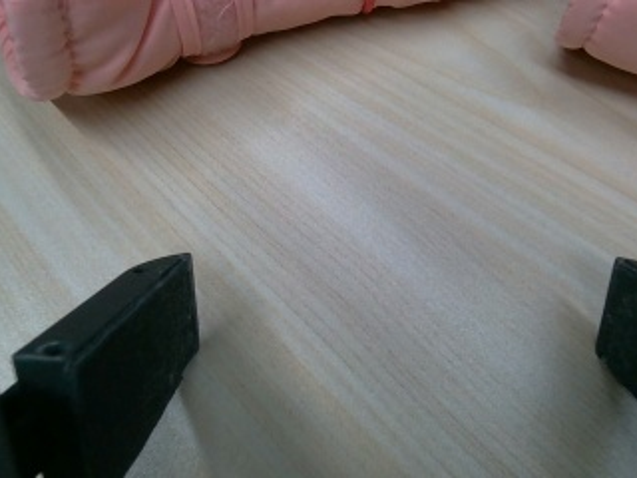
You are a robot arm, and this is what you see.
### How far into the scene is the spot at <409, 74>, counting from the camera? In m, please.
0.136 m

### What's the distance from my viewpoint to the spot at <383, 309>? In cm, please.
10.1 cm

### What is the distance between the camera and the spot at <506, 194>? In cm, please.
11.3 cm

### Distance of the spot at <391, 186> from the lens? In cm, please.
11.7 cm

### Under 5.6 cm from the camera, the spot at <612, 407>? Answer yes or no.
no

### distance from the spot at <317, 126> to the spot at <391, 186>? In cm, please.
3.0 cm

